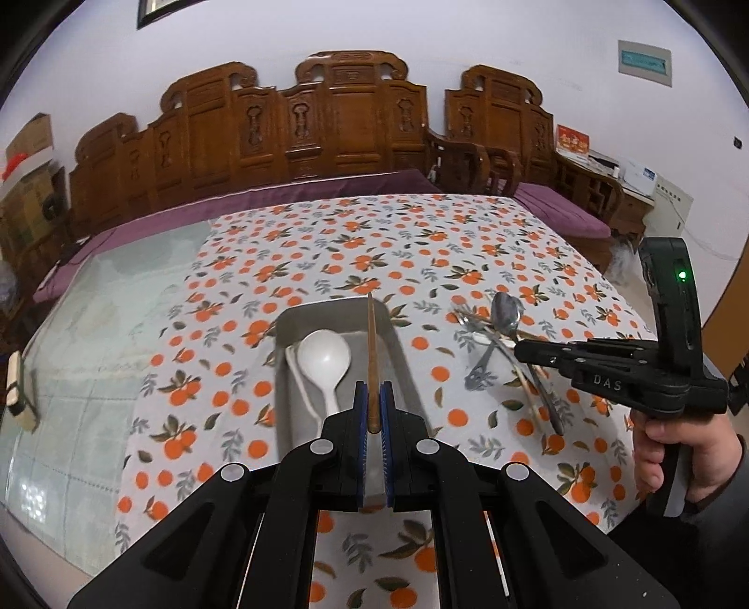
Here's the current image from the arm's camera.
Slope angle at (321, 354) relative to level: 23 deg
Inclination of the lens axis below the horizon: 41 deg
